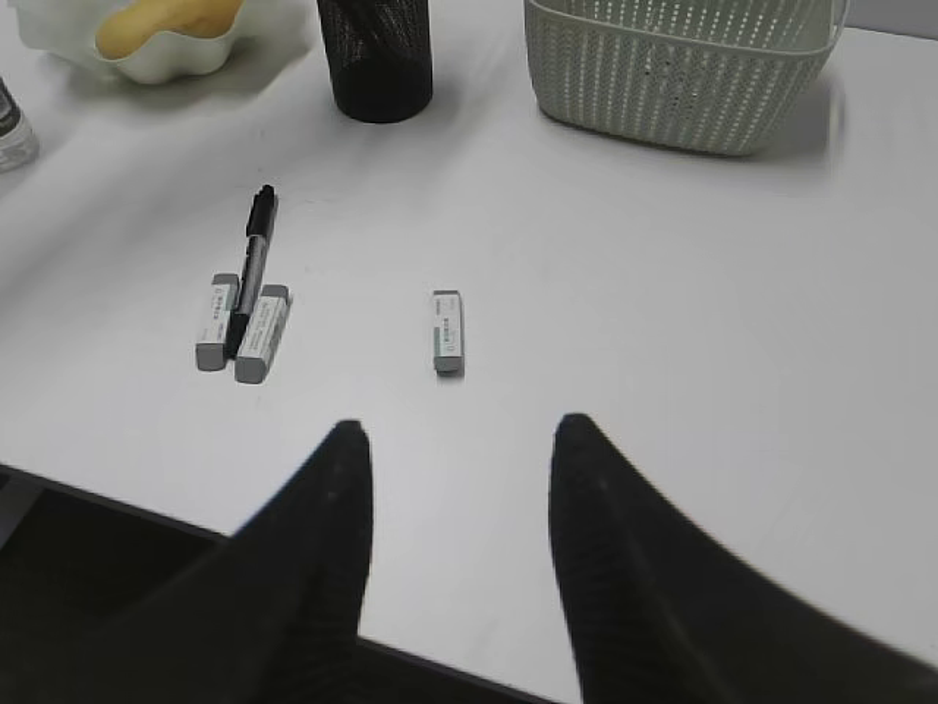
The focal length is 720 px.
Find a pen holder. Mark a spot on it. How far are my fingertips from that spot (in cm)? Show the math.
Where the fingertips would meet: pixel (463, 477), depth ≈ 12.1 cm
Pen holder: pixel (380, 59), depth ≈ 47.5 cm
Forward = object depth - fingertip depth = 47.5 - 12.1 = 35.4 cm
Right of the fingertips ≈ -5.8 cm
Down from the fingertips ≈ -20.1 cm
Distance = √(forward² + right² + down²) = √(35.4² + (-5.8)² + (-20.1)²) = 41.1 cm
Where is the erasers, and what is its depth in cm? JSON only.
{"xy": [216, 321], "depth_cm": 39.0}
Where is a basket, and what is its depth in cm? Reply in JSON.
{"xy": [680, 75], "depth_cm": 43.2}
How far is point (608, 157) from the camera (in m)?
0.488
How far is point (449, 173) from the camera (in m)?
0.480
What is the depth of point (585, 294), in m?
0.417
